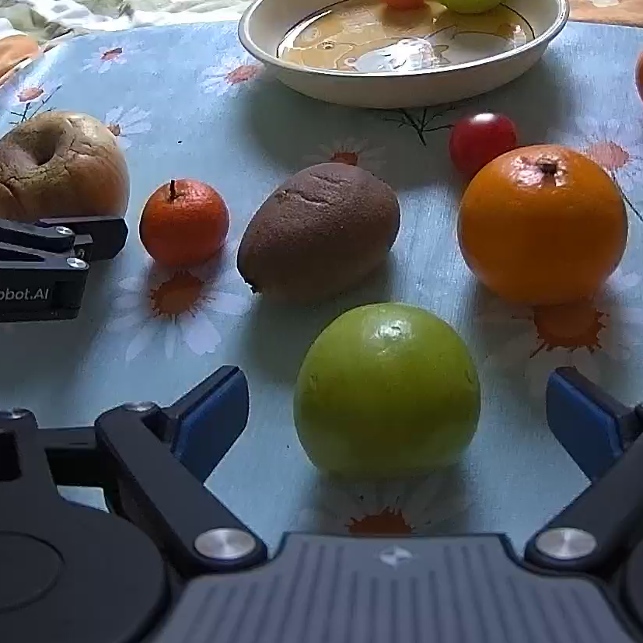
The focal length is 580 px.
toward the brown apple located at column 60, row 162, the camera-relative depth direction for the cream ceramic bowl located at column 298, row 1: closer
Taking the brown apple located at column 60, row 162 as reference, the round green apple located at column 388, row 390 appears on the right side in the photo.
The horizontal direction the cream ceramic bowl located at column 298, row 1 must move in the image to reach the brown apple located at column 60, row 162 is left.
